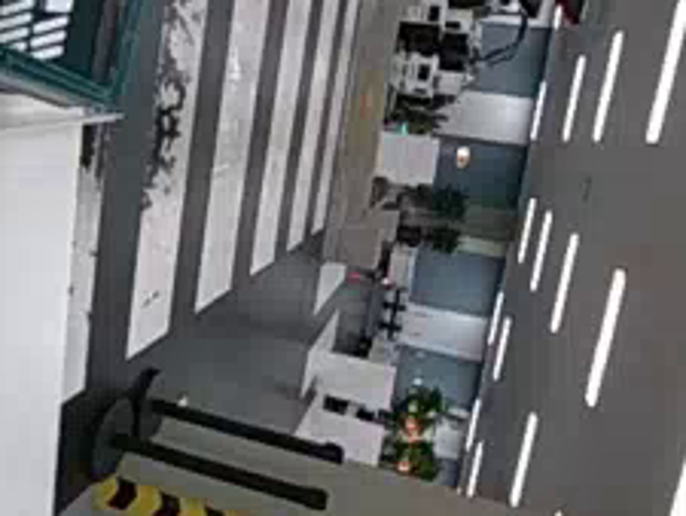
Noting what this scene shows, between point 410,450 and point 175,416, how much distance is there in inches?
332.52

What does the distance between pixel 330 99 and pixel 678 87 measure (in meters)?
2.760

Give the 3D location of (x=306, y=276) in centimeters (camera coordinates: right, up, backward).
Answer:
(-36.1, -16.6, -620.9)

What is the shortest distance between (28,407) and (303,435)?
698.1cm

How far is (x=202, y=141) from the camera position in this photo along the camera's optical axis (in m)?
2.974

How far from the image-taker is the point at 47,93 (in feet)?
1.079

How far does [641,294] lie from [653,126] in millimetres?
1523

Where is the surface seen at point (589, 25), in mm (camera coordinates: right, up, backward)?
(3521, 3387, -10143)

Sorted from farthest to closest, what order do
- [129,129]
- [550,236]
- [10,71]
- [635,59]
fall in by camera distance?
[550,236] → [635,59] → [129,129] → [10,71]

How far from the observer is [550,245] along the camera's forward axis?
10134mm

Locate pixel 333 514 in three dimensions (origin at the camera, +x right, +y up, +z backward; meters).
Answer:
(-0.050, -1.031, -2.754)

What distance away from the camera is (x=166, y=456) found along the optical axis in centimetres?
246.4

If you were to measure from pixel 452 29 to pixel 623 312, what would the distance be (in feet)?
16.438

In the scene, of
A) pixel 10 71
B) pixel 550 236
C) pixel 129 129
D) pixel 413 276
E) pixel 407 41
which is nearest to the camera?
pixel 10 71

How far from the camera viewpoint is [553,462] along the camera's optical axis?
752.7cm

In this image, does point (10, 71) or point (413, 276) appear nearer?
point (10, 71)

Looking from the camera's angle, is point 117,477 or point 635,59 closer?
point 117,477

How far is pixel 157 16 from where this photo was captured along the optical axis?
2275mm

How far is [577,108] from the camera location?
32.590ft

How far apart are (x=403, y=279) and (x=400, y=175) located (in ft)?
19.261

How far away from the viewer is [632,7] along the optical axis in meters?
7.783

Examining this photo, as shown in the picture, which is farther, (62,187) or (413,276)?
(413,276)

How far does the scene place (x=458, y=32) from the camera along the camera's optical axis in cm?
942.1
